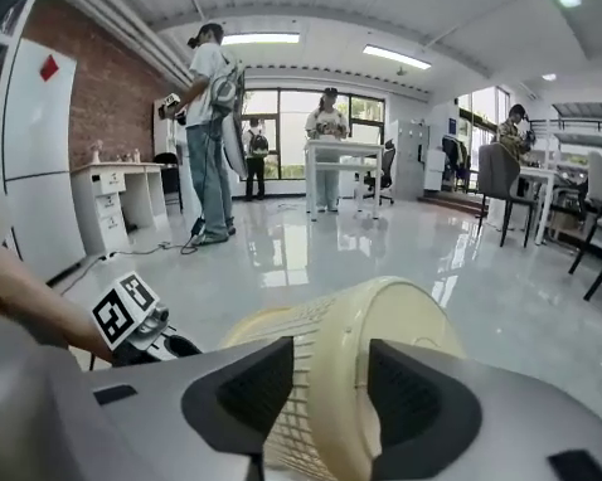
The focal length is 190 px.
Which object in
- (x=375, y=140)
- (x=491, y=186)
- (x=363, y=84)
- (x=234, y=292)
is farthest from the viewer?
(x=375, y=140)

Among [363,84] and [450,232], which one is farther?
[363,84]

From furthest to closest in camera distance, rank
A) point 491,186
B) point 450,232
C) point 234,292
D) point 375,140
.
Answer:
point 375,140 > point 450,232 > point 491,186 > point 234,292

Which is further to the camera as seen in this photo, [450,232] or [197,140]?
[450,232]

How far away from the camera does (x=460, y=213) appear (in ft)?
8.369

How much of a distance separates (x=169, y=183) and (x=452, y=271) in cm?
361.8

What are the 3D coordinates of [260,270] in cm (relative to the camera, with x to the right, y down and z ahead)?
(-20.6, 14.6, 95.0)

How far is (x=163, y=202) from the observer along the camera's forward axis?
239.3 centimetres

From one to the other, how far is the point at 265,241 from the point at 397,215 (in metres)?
1.684

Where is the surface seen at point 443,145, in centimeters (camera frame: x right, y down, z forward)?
(355.1, -253.0, 376.8)

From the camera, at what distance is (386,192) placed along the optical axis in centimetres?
374.5

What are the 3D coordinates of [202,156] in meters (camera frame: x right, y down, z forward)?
(-0.697, -0.577, 1.236)

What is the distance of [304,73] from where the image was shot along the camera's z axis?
337.2cm

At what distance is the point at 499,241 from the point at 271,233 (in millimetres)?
2078

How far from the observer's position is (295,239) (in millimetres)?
1385

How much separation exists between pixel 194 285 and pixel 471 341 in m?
1.081

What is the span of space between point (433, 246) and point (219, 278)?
1360 millimetres

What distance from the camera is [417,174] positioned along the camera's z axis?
3895mm

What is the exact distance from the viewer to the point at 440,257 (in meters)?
0.963

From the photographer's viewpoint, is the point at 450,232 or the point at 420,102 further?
the point at 420,102

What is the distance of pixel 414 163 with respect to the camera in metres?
3.810

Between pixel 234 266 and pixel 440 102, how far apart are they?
18.591 feet

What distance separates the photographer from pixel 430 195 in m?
3.907
